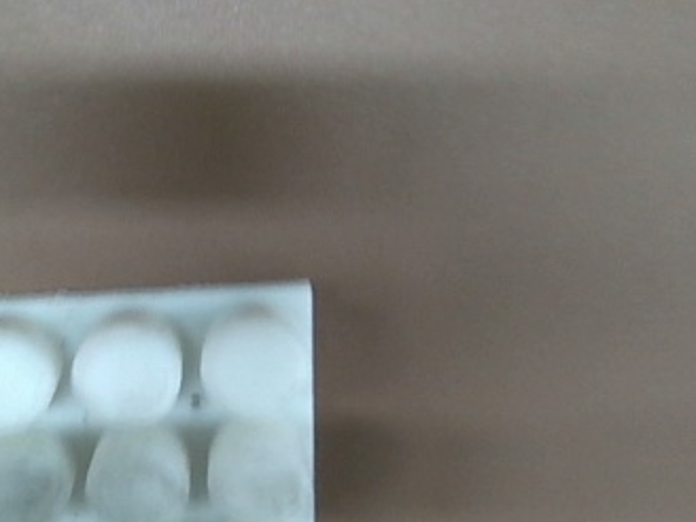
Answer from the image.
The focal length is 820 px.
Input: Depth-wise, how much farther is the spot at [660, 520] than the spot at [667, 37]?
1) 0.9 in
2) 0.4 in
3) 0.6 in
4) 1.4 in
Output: 4
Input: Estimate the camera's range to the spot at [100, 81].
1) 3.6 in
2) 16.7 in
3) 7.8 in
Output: 3
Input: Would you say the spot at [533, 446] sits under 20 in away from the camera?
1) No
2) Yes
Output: 2
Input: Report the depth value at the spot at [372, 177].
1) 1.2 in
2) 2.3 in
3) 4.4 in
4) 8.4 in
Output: 4
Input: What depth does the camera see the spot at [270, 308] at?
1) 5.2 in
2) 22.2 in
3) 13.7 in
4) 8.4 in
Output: 4
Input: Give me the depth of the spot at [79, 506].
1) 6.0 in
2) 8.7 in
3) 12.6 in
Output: 2
